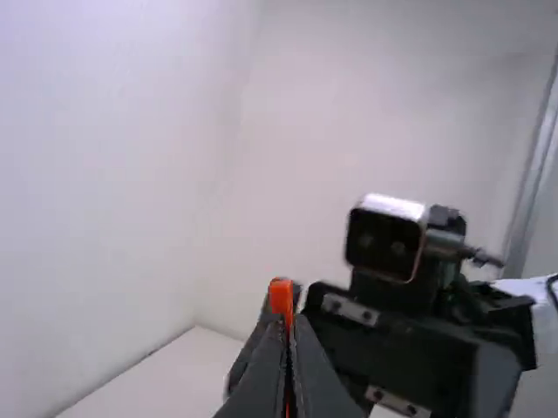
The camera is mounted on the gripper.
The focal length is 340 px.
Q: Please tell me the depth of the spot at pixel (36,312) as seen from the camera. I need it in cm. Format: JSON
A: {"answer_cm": 50.4}
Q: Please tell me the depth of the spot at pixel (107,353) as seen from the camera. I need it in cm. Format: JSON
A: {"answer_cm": 67.7}
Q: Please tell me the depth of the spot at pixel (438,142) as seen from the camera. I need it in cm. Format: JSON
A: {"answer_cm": 87.5}
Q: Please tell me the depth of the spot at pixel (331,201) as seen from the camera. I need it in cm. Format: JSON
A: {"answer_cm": 93.8}
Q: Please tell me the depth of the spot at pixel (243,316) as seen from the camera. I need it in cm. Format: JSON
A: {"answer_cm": 100.4}
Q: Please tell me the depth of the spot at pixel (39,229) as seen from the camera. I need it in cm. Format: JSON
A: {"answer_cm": 48.3}
